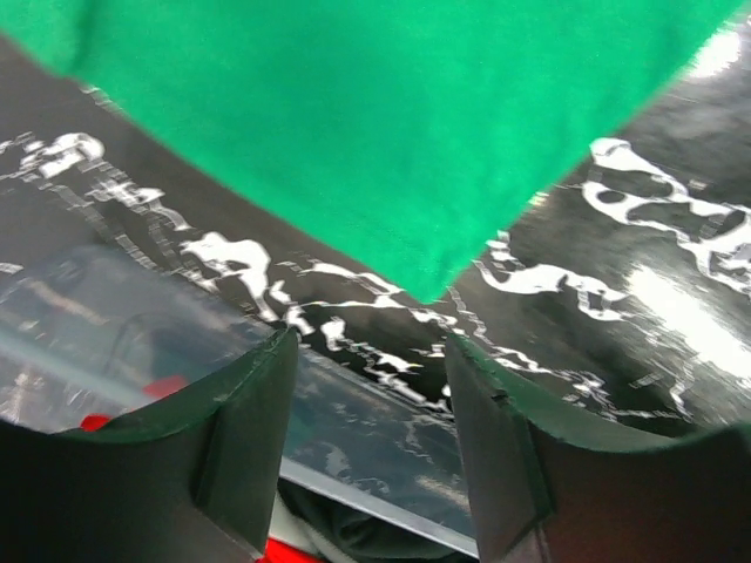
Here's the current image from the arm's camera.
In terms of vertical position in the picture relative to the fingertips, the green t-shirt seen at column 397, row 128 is further up.
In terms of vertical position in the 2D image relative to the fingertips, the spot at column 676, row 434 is further down.
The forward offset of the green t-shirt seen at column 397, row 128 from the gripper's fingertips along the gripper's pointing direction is 0.075 m.
